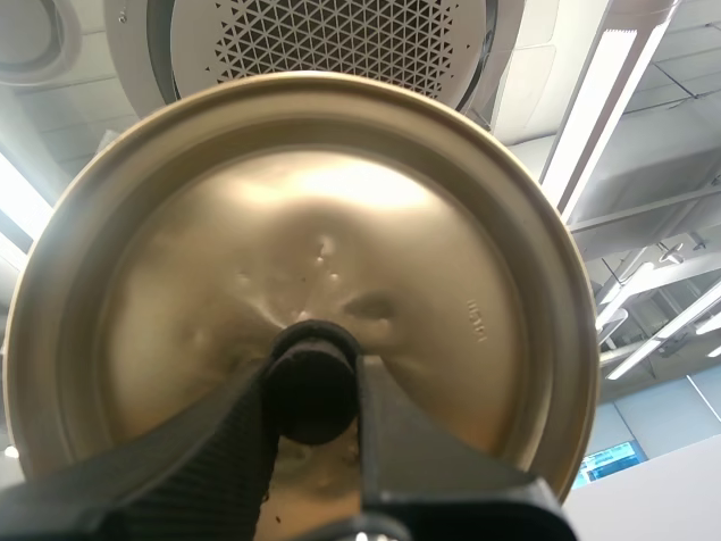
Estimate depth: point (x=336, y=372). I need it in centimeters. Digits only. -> 11.9
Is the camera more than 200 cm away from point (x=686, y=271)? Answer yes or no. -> yes
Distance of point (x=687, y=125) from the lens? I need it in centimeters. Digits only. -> 226.6
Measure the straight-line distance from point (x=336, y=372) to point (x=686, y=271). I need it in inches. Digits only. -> 166.6
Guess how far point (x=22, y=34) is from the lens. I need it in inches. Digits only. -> 40.8
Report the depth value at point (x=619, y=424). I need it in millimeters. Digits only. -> 4595
